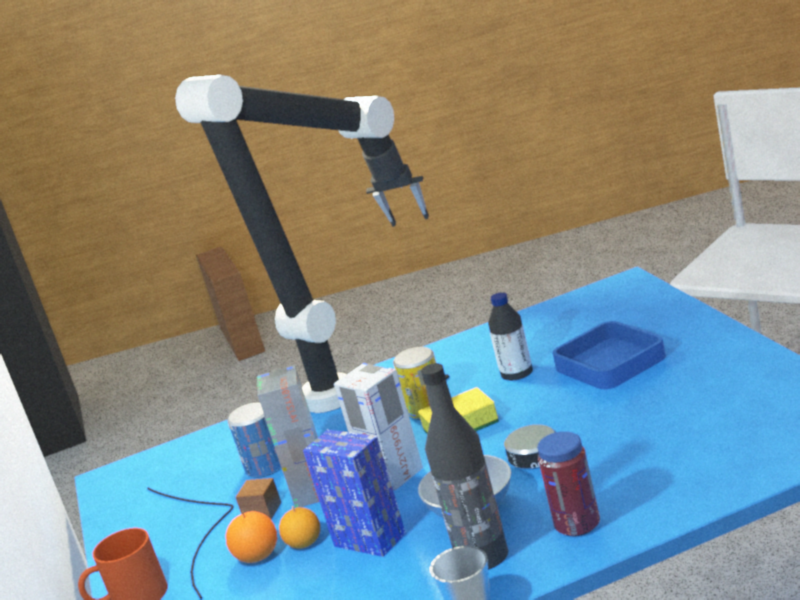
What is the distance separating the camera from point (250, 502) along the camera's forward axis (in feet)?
6.32

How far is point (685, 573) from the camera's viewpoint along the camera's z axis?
281.0 cm

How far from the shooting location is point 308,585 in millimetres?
1741

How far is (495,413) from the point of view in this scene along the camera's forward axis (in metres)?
2.03

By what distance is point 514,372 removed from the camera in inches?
84.97

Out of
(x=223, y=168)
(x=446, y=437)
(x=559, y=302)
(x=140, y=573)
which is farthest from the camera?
(x=559, y=302)

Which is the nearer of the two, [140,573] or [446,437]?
[446,437]

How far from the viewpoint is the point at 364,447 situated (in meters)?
1.71

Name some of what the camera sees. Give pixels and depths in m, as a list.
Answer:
- can (525, 445): 1.879 m

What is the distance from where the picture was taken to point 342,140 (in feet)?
15.78

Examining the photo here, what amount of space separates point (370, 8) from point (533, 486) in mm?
3151

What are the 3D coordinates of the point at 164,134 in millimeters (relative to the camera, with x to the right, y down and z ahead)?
(-924, -649, 4735)

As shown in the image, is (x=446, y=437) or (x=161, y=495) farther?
(x=161, y=495)

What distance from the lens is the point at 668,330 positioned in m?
2.19

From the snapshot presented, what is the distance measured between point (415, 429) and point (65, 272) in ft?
10.33

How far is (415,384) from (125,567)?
589 mm

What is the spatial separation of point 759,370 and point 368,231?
3087 mm

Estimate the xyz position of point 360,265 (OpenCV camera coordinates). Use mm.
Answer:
(-164, -143, 5006)
